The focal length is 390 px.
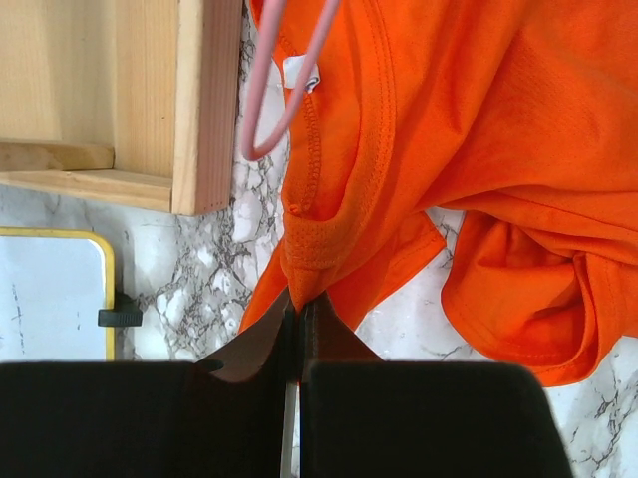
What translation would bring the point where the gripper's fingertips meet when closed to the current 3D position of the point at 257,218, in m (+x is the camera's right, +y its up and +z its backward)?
(-0.041, 0.038, -0.141)

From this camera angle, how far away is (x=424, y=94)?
0.562 ft

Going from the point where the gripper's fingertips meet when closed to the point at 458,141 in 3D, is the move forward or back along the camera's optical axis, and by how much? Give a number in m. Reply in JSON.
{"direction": "forward", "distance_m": 0.031}

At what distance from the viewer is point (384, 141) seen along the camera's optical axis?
0.476ft

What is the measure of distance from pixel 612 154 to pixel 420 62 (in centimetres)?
10.4

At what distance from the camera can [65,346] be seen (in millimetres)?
304

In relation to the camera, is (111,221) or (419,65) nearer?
(419,65)

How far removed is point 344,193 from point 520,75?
0.13 m

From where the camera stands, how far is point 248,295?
1.005 feet

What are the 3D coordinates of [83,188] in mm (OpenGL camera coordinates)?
(-158, 37, -256)

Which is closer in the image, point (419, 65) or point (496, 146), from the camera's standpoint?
point (419, 65)

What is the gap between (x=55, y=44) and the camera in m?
0.29

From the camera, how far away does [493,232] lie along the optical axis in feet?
0.76

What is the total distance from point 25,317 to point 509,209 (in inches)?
13.52

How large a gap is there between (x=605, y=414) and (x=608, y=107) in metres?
0.21

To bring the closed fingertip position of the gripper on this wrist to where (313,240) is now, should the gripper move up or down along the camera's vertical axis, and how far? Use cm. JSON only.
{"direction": "up", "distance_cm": 2.0}

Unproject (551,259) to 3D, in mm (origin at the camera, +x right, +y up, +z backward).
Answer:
(132, -9, -223)

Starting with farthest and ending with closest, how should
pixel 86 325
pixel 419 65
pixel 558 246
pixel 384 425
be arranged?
pixel 86 325
pixel 558 246
pixel 419 65
pixel 384 425

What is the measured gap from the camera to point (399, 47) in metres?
0.16

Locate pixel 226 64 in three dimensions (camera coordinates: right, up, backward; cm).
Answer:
(-6.2, 11.7, -25.2)

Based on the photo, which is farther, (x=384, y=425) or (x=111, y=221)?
(x=111, y=221)

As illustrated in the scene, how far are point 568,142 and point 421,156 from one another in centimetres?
7.7

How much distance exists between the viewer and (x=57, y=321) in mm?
297

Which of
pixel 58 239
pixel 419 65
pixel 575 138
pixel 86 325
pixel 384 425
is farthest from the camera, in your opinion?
pixel 86 325

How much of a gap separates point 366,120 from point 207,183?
0.14 metres

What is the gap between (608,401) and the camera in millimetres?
262

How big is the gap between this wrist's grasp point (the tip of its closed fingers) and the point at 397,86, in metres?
0.09
